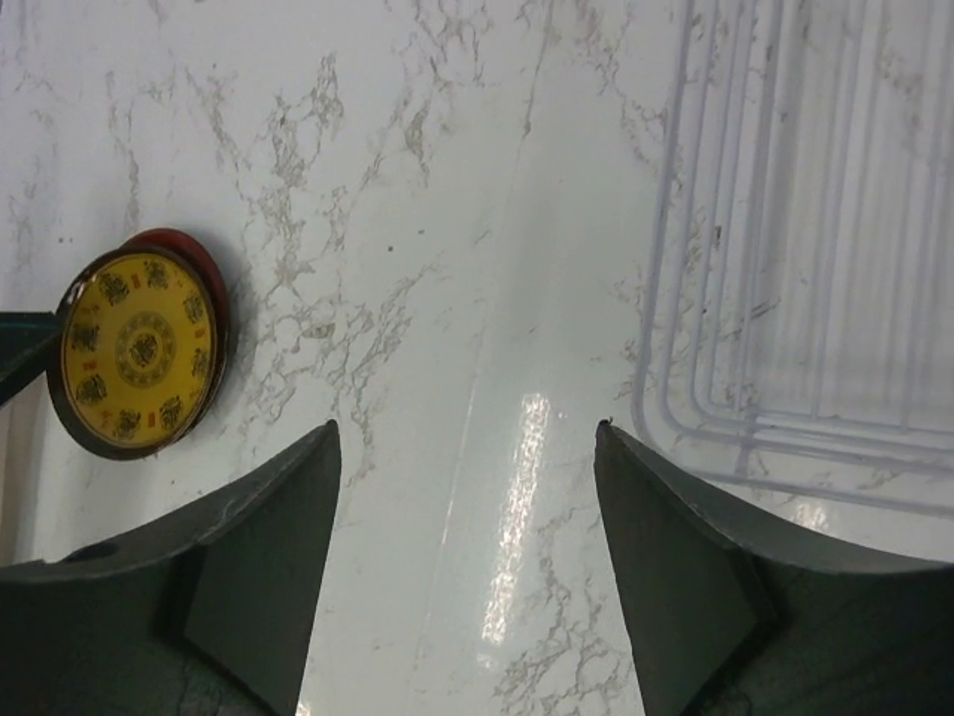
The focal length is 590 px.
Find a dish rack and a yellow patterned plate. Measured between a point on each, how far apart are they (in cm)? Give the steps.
Dish rack: at (796, 366), depth ~ 25.9 cm
Yellow patterned plate: at (130, 387), depth ~ 41.4 cm
Difference in the image plane ~ 39.1 cm
Depth difference = 41.4 - 25.9 = 15.5 cm
Distance = sqrt(difference in the image plane**2 + depth difference**2) = sqrt(39.1**2 + 15.5**2) = 42.1 cm
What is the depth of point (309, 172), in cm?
38.7
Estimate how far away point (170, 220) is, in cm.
44.1
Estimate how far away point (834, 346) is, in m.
0.253
